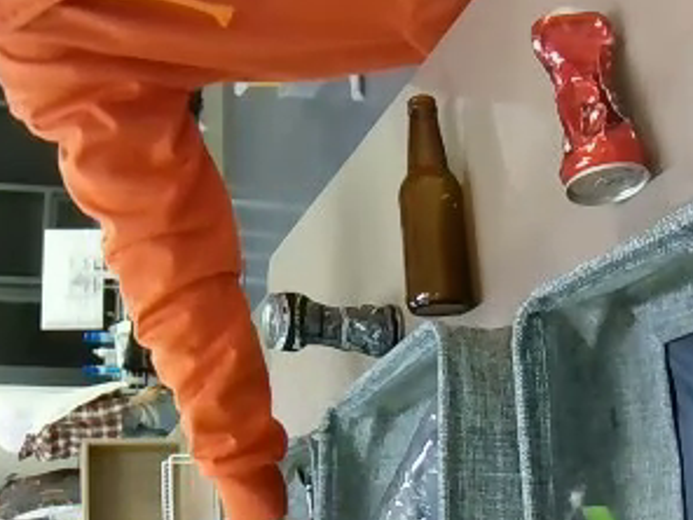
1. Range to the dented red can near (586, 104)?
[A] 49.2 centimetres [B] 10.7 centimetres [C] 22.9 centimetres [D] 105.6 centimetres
A
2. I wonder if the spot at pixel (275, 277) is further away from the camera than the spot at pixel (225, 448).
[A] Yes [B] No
A
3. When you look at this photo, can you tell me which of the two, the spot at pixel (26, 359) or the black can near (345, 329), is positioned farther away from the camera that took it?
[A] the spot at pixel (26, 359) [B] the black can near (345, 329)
A
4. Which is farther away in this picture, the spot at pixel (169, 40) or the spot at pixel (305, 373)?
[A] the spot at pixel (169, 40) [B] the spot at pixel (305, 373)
B
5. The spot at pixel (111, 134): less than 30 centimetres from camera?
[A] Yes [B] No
B
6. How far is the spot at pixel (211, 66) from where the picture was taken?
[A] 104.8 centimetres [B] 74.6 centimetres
B
